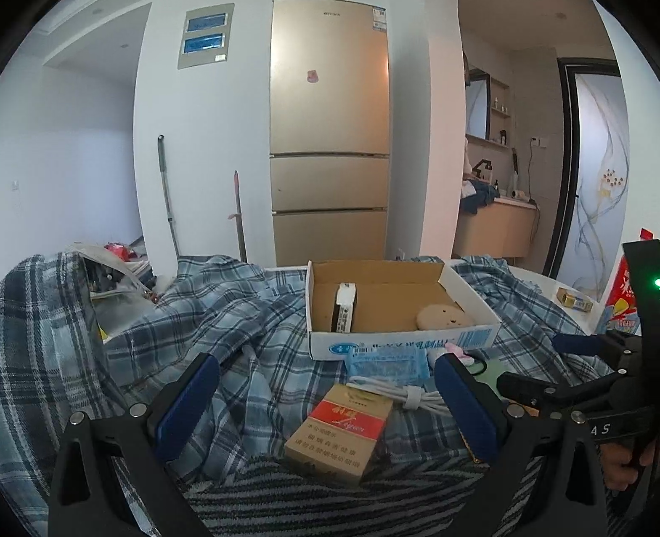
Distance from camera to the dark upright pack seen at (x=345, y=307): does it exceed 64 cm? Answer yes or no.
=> No
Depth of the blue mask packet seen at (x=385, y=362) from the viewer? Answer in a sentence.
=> From the viewpoint of this photo, the blue mask packet seen at (x=385, y=362) is 23.1 cm away.
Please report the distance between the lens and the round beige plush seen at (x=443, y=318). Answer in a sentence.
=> The round beige plush seen at (x=443, y=318) lies at roughly 31.8 cm from the camera.
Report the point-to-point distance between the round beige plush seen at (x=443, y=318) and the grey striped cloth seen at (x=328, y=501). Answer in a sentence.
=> The vector from the round beige plush seen at (x=443, y=318) to the grey striped cloth seen at (x=328, y=501) has a length of 27.2 cm.
